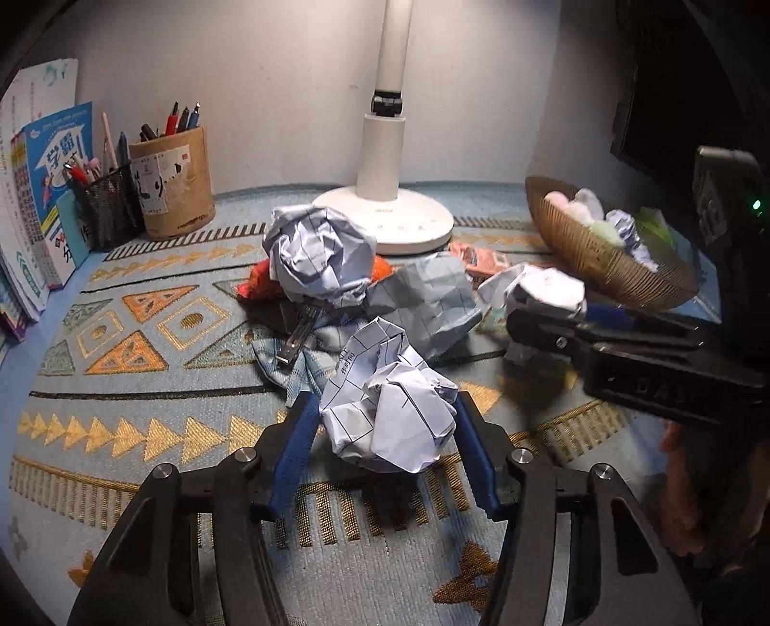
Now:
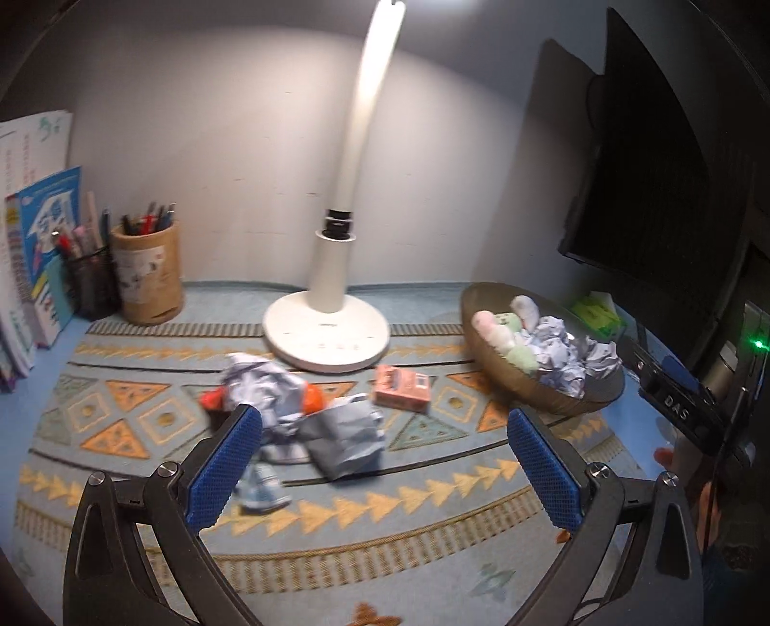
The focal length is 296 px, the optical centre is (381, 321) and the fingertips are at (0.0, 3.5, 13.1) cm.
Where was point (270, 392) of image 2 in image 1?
[329, 243]
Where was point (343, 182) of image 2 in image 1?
[389, 58]
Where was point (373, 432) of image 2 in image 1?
[468, 293]
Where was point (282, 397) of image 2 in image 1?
[344, 254]
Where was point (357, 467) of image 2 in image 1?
[448, 345]
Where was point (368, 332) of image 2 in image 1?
[431, 217]
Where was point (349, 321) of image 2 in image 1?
[407, 207]
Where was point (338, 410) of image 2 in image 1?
[421, 266]
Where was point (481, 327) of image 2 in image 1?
[556, 203]
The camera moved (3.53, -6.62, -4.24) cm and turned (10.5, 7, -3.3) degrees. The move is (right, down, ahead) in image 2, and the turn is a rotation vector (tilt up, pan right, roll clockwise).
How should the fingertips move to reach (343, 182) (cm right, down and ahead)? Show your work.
In image 1: (389, 58)
Lens distortion: too large to triangulate
Estimated depth: about 30.3 cm
Right of the camera: about -4.2 cm
Down from the camera: about -15.5 cm
Offset = (right, down, depth) - fingertips = (-4.2, -15.5, 30.3) - (0.0, 3.5, 13.1) = (-4.2, -19.0, 17.2) cm
Between the fingers? no
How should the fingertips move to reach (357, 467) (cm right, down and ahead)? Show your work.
In image 1: (448, 345)
Lens distortion: too large to triangulate
Estimated depth: about 20.6 cm
Right of the camera: about -1.8 cm
Down from the camera: about 11.1 cm
Offset = (right, down, depth) - fingertips = (-1.8, 11.1, 20.6) - (0.0, 3.5, 13.1) = (-1.8, 7.6, 7.5) cm
Between the fingers? no
